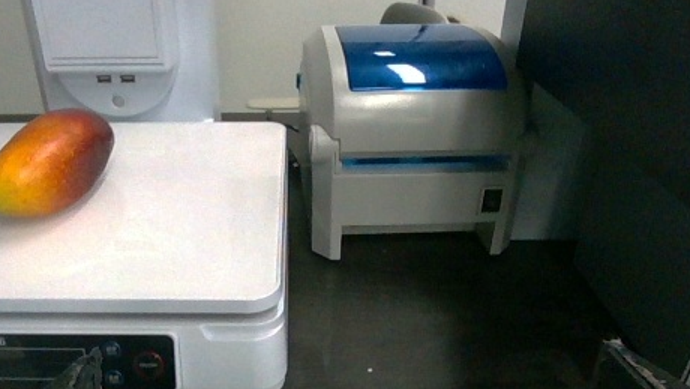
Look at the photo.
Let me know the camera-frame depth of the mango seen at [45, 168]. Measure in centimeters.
Depth: 38.6 cm.
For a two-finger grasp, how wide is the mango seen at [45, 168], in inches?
Around 2.3 in, I'd say.
